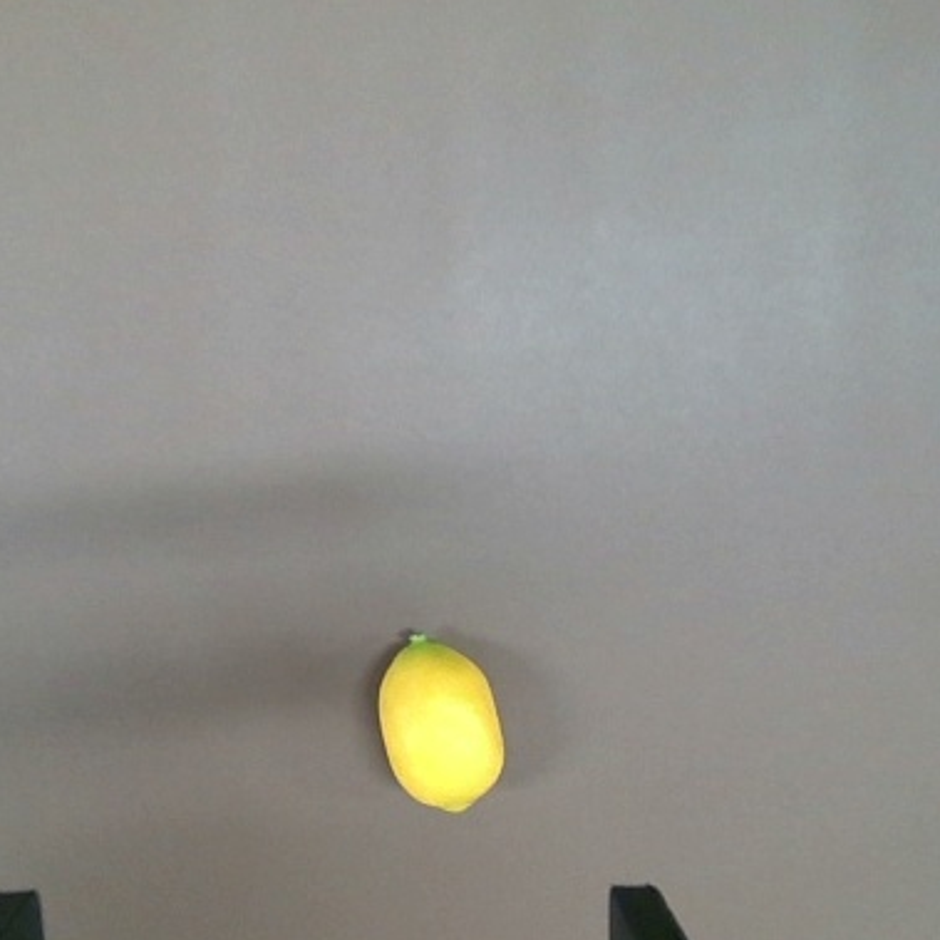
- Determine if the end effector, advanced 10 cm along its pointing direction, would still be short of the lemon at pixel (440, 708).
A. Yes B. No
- A
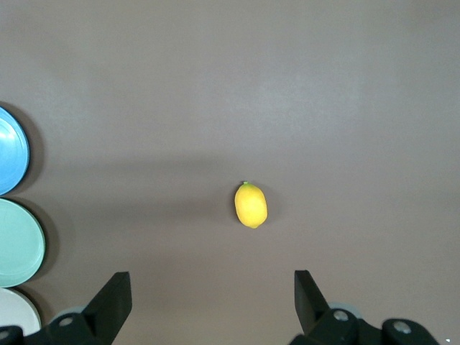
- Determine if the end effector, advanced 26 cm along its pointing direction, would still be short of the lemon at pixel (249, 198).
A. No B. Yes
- B
